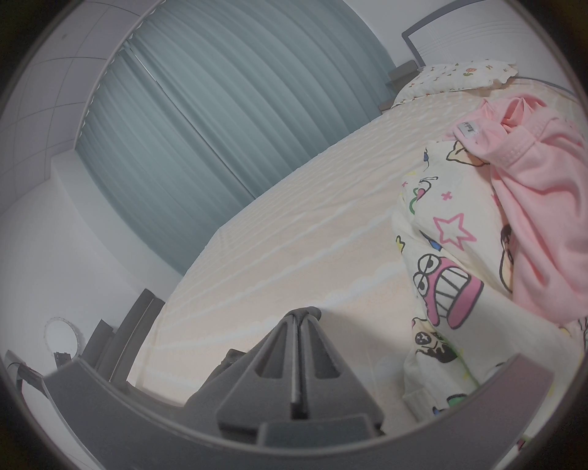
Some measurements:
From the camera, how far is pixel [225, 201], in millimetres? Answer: I'd say 1414 mm.
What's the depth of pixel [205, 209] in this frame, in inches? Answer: 57.5 in from the camera.
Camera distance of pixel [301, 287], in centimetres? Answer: It's roughly 19.2 cm from the lens.
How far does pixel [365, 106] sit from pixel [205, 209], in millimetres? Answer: Looks like 1729 mm.
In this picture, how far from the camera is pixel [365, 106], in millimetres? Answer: About 1001 mm.
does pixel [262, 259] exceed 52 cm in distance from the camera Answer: No
